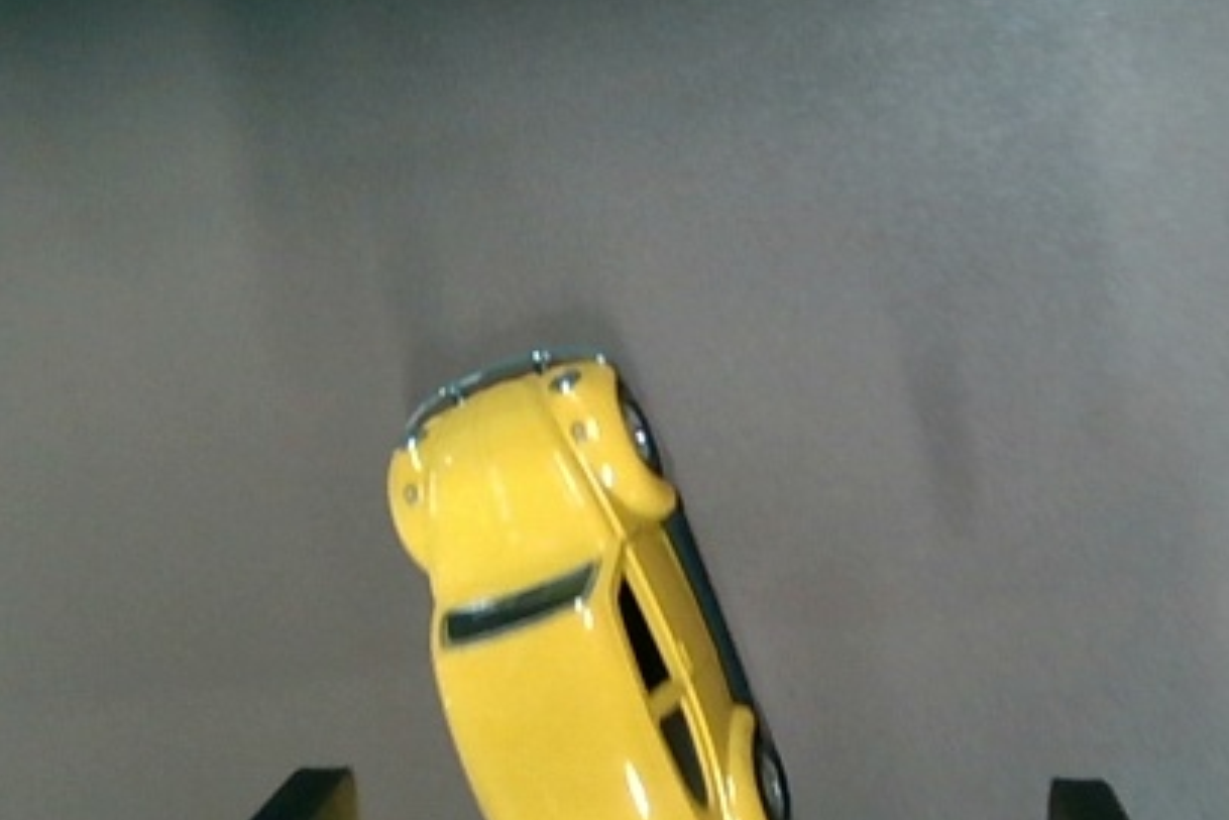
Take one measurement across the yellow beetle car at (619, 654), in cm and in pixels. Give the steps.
True span: about 5.2 cm
Edges: (449, 720), (723, 615)
Span in the image = sqrt((723 - 449)^2 + (720 - 615)^2) = 293 px
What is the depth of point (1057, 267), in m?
0.208
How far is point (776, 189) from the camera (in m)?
0.215
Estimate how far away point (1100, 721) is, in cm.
21.3
